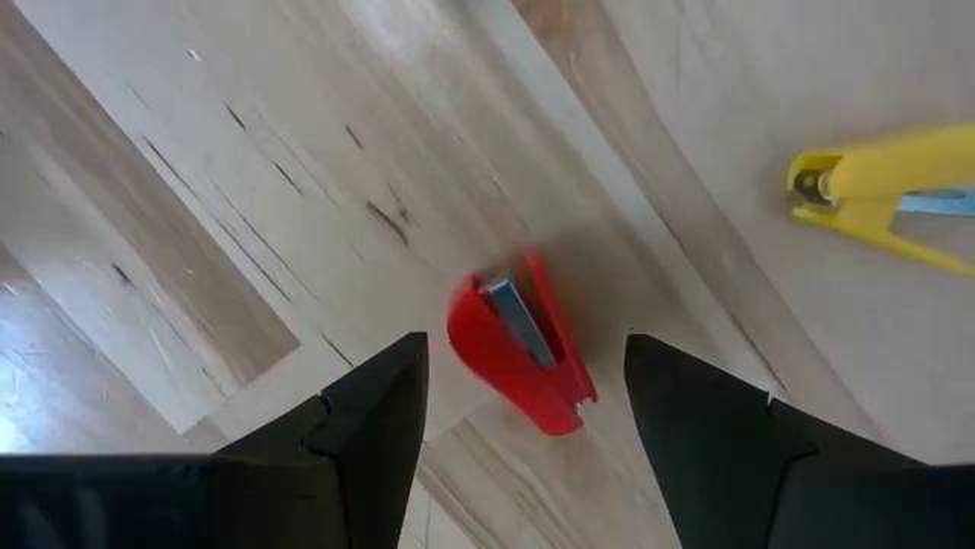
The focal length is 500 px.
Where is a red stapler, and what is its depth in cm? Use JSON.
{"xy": [509, 336], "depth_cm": 10.9}
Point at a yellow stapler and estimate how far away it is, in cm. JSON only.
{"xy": [858, 183], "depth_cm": 9.6}
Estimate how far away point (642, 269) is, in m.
0.119
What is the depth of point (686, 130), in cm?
11.3
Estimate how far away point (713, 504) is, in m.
0.076
